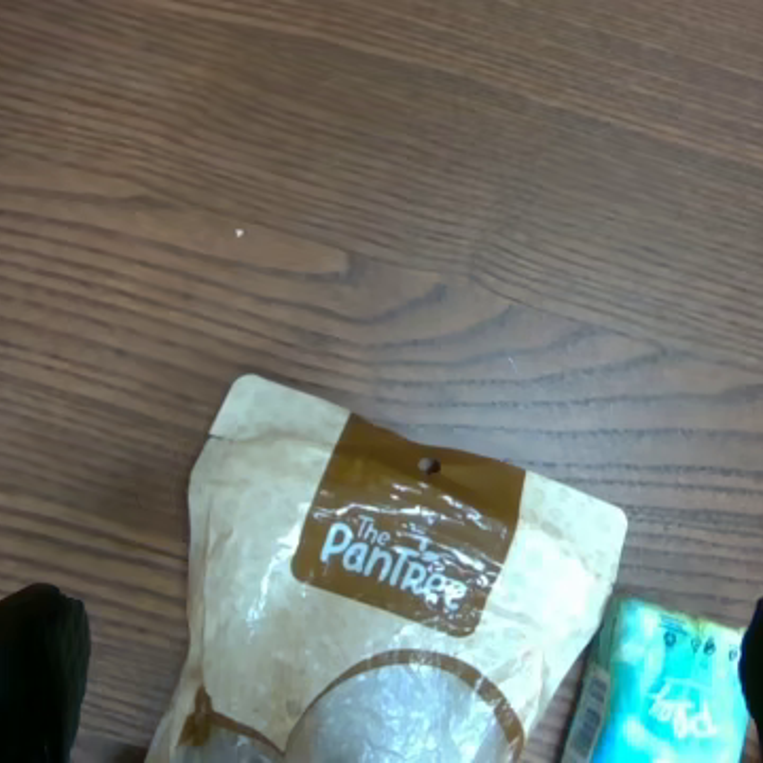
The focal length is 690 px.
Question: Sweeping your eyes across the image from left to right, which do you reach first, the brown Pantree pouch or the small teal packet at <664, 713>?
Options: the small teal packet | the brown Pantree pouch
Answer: the brown Pantree pouch

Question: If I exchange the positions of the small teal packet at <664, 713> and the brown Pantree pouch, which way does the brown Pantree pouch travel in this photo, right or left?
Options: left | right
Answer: right

